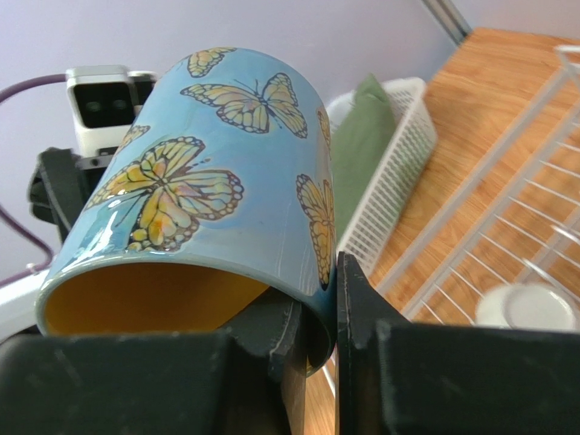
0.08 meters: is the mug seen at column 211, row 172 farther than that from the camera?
yep
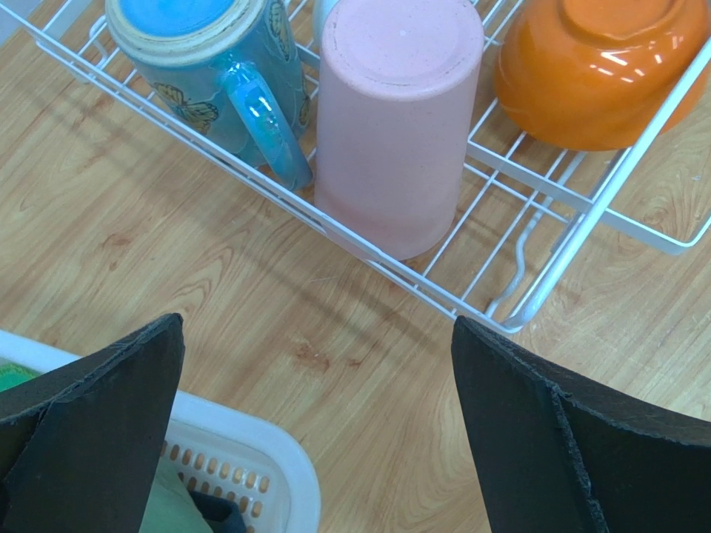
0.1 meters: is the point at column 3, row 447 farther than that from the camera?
nope
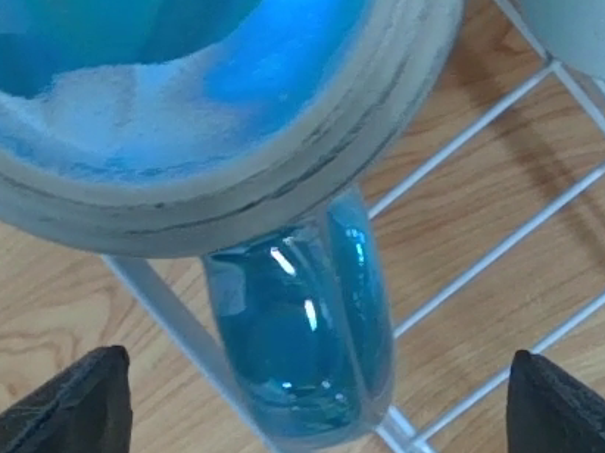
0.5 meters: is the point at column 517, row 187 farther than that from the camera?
nope
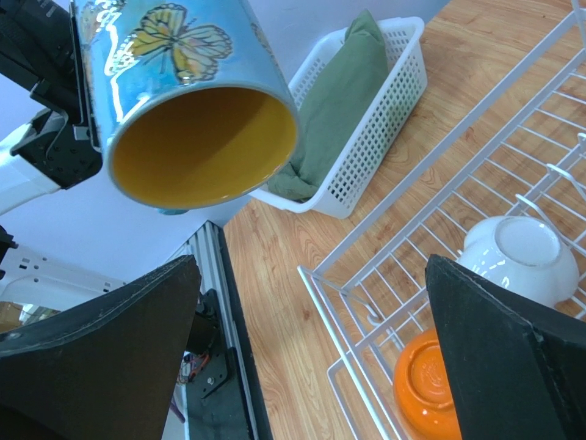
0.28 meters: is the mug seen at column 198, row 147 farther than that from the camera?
nope
